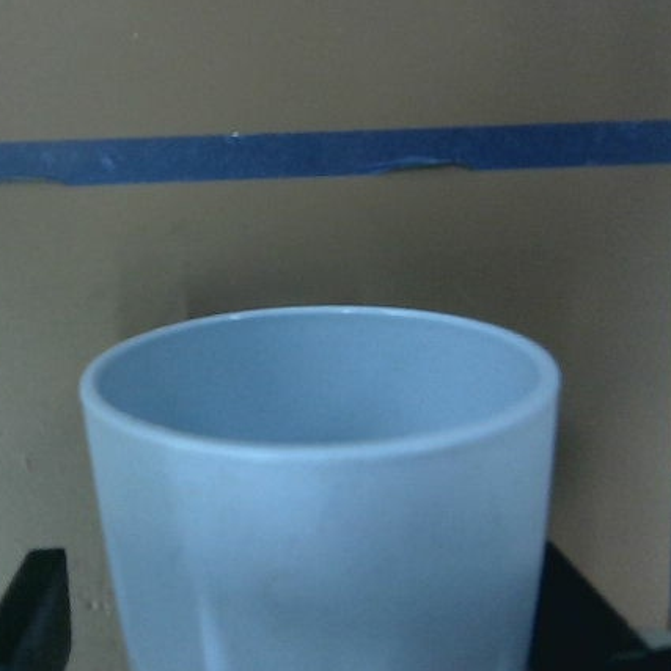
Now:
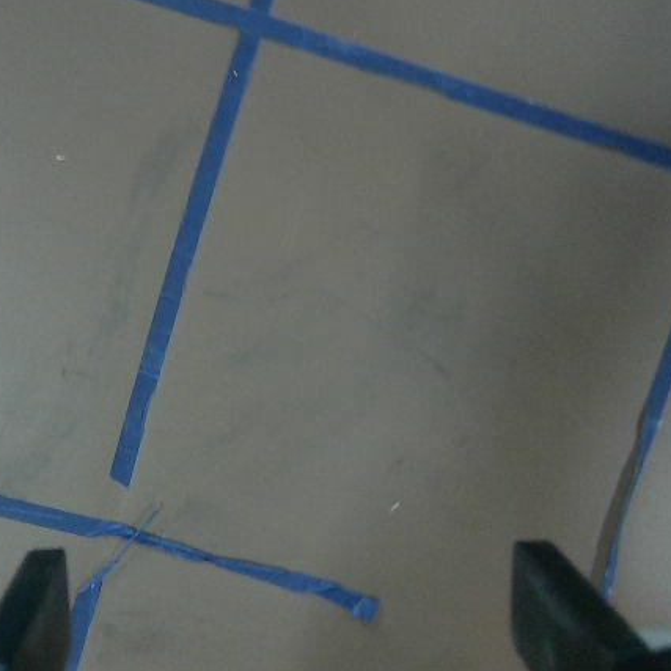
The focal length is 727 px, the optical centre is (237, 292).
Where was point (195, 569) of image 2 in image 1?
out of view
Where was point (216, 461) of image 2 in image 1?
out of view
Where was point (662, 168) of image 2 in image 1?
[557, 175]
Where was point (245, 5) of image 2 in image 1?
out of view
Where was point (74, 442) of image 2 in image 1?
out of view
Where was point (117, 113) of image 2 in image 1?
out of view
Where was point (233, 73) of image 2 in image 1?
out of view
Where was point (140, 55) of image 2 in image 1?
out of view
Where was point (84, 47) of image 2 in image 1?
out of view
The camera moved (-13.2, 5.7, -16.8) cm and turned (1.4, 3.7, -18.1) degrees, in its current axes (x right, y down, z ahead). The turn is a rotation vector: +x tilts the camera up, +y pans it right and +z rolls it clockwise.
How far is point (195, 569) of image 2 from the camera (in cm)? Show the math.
In image 1: out of view, so can't triangulate
Depth ≈ 34.2 cm
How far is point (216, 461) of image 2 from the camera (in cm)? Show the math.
In image 1: out of view, so can't triangulate
Depth ≈ 33.6 cm
